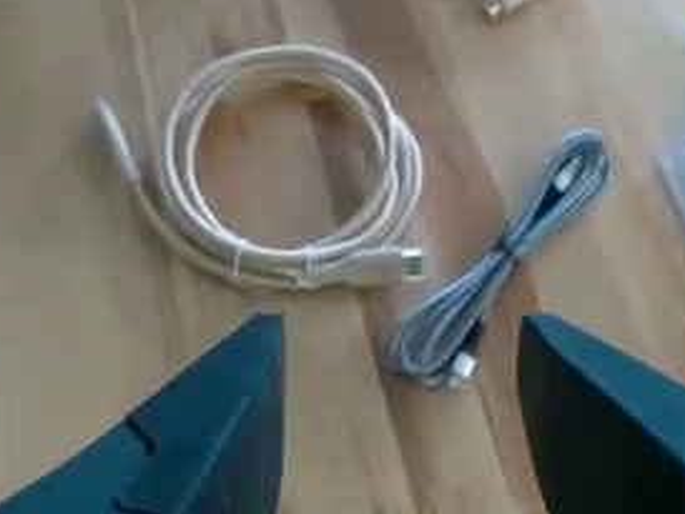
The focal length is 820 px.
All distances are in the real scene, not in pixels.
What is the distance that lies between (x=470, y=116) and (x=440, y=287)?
4.08 inches

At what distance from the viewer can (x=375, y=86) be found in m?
0.434

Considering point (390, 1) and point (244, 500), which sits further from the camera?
point (390, 1)

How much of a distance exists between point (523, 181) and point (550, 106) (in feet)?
0.169

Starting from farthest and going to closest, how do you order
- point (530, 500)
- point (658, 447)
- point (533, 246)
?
point (533, 246) → point (530, 500) → point (658, 447)

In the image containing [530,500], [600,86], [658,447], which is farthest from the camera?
[600,86]

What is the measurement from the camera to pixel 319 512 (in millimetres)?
386

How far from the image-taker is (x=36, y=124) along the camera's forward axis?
458 millimetres

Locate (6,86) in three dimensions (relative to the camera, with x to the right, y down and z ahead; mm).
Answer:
(-196, -100, 467)

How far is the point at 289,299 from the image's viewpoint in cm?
42.1

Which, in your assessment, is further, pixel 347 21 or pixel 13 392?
pixel 347 21

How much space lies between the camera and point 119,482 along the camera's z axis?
64 mm

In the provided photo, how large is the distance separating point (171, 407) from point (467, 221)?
368 mm

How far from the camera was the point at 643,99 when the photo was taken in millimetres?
460

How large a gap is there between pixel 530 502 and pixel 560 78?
0.768 ft

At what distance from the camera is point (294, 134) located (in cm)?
45.4

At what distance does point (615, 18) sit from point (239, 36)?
22.5 centimetres

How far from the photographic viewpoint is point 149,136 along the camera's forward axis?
0.454 meters

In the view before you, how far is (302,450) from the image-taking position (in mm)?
395

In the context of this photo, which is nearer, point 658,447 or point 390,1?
point 658,447

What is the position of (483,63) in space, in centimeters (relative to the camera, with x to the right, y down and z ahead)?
(8.2, -11.3, 46.9)

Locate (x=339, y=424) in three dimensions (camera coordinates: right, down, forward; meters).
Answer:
(-0.001, 0.081, 0.399)

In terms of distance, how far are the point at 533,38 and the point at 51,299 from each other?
1.012 feet
